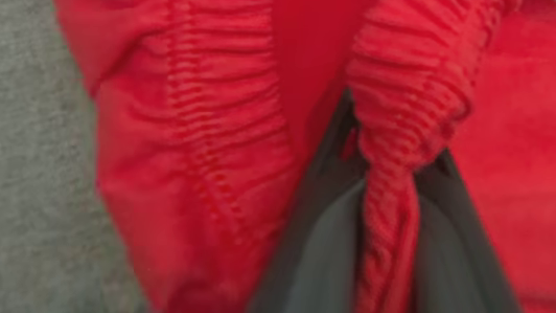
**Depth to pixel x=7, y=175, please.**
Close to 10.4cm.

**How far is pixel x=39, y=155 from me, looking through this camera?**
Depth: 10.5cm.

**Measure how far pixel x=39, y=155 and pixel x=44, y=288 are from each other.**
They're about 2.4cm apart.

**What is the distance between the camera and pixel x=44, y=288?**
Pixel x=44, y=288 sits about 10.2cm away.

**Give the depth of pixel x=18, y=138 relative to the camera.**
About 10.5cm from the camera.

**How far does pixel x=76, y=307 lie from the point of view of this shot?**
It's about 10.2cm away.

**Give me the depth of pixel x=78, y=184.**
About 10.5cm from the camera.

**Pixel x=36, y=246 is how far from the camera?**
Its depth is about 10.3cm.

